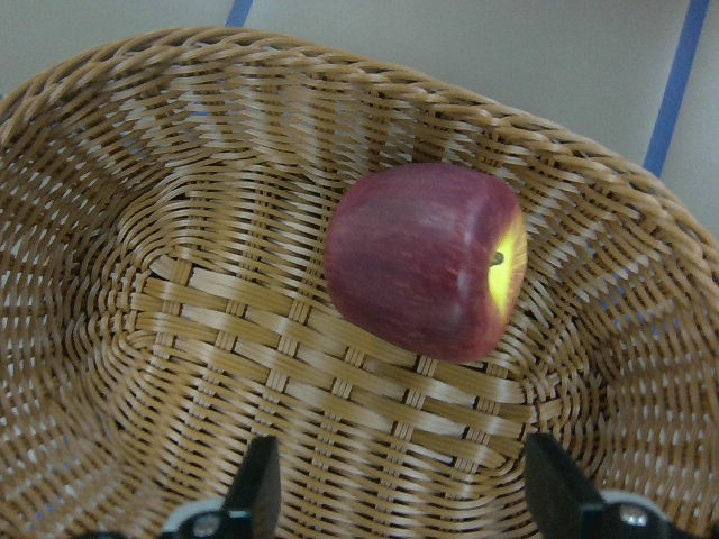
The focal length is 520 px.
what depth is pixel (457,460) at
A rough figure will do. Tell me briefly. Looks like 243 mm.
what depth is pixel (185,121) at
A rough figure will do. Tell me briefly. Looks like 244 mm.
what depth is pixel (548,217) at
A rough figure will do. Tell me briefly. Looks like 230 mm.
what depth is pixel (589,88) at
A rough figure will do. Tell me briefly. Looks like 274 mm.
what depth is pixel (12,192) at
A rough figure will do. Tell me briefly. Looks like 224 mm.
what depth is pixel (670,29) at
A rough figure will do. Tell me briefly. Looks like 276 mm.
